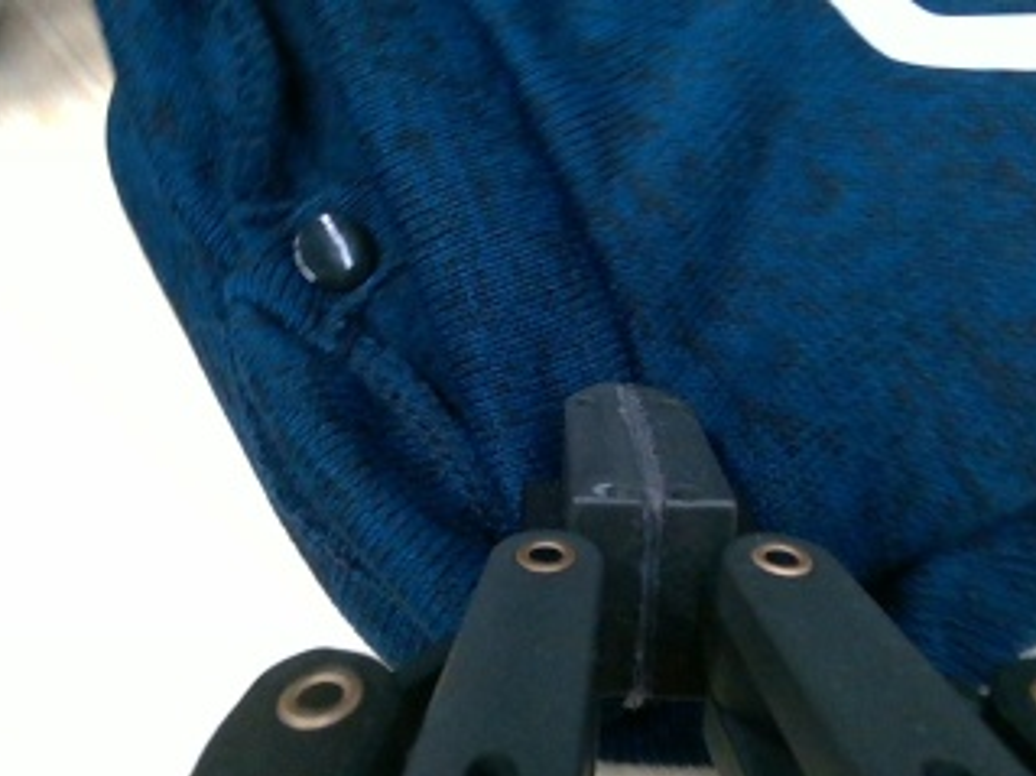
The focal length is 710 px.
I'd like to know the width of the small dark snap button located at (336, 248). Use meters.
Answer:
0.013m
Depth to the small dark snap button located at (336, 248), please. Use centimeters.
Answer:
12.4cm
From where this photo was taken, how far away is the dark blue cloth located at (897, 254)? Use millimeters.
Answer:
121mm
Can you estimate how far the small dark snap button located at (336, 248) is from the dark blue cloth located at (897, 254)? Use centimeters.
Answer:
9.8cm
